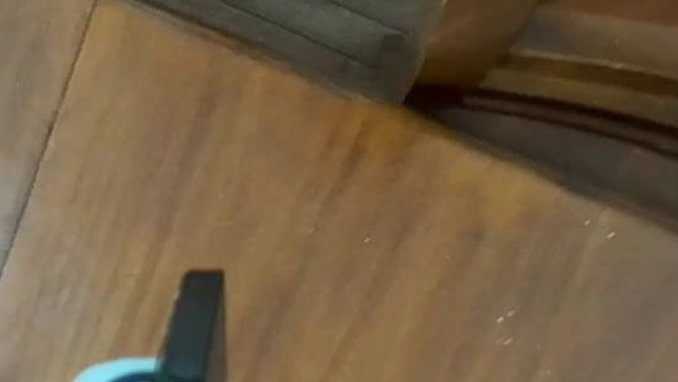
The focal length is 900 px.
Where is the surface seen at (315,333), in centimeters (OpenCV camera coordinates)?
(-1.3, 7.5, 47.3)

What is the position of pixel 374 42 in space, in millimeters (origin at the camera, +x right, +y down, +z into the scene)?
(47, -199, 1212)

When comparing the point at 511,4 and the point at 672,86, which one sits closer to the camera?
the point at 511,4

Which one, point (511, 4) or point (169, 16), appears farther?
point (169, 16)

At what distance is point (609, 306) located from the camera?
46.8 cm

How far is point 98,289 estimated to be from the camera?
47.3 cm

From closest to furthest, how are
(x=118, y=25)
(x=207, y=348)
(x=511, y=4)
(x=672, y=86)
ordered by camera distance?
(x=207, y=348) → (x=511, y=4) → (x=672, y=86) → (x=118, y=25)

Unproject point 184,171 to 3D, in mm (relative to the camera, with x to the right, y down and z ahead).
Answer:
(-80, -10, 459)

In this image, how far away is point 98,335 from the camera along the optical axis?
47.8cm

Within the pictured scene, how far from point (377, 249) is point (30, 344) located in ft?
0.640

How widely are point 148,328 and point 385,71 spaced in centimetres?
79.5

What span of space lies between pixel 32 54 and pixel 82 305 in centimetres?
13.4

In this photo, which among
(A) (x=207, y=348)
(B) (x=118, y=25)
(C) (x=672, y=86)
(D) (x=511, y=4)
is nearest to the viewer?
(A) (x=207, y=348)

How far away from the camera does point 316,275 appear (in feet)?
1.534

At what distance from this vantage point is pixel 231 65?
44.9 centimetres

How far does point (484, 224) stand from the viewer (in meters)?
0.461

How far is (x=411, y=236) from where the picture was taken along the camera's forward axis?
1.518ft

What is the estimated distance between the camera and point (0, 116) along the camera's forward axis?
0.458 meters

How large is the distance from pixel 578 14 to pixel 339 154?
15.2 centimetres

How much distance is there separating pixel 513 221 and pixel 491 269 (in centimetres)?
2.7

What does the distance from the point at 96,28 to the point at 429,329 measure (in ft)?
0.754

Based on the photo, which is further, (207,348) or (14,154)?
(14,154)

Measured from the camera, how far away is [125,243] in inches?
18.42
